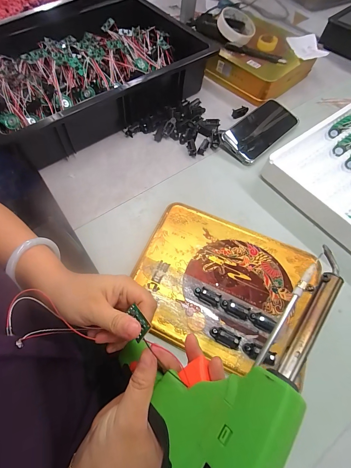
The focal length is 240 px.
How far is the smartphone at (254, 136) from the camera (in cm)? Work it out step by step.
Edge pixels: (230, 154), (284, 107)
Real span across the view: about 14.0 cm
Span in the image = sqrt((284 - 230)^2 + (154 - 107)^2) = 72 px
Distance from the camera = focal length * real span / span in the image = 240 * 14.0 / 72 = 46.7 cm
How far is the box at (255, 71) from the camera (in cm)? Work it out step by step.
Edge pixels: (291, 35), (232, 93)
Real span across the view: about 18.5 cm
Span in the image = sqrt((291 - 232)^2 + (93 - 35)^2) = 83 px
Distance from the camera = focal length * real span / span in the image = 240 * 18.5 / 83 = 53.5 cm
